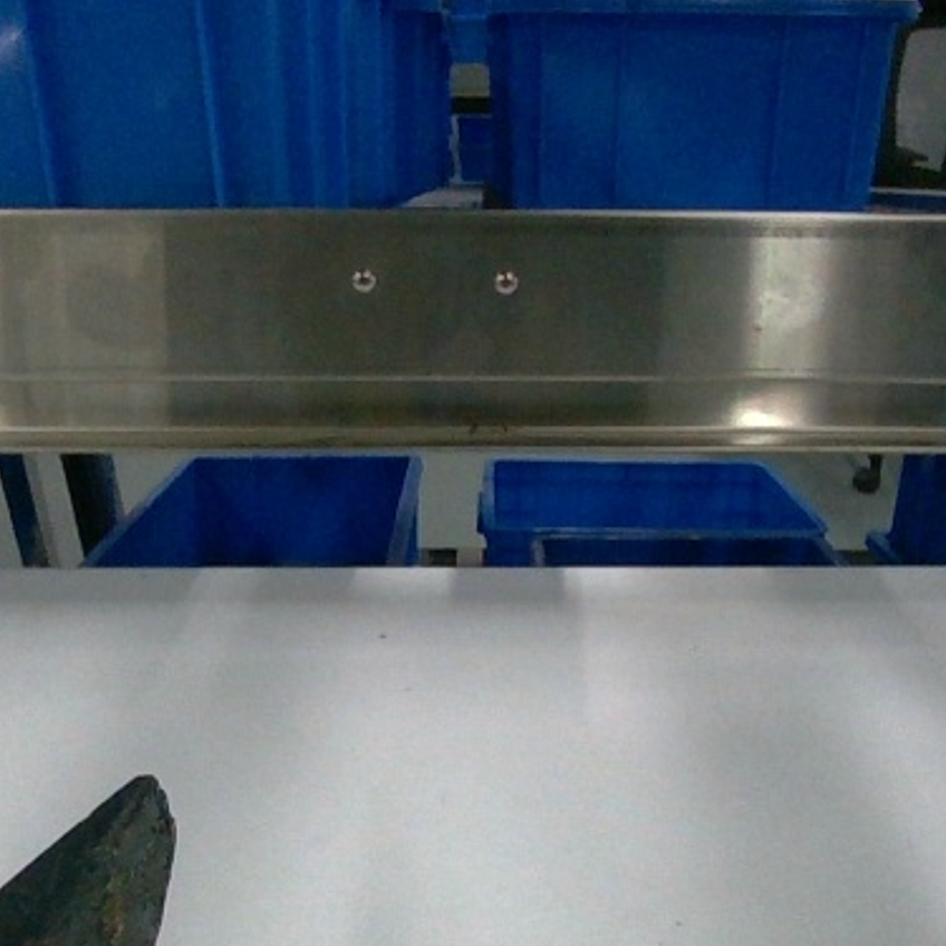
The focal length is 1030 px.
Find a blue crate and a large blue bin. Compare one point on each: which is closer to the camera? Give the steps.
Blue crate: pixel (187, 528), depth ≈ 134.0 cm
Large blue bin: pixel (669, 99), depth ≈ 84.4 cm
Compare the depths: 84.4 < 134.0
Closer: large blue bin
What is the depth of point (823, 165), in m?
0.875
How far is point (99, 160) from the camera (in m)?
0.397
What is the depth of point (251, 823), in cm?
36.7
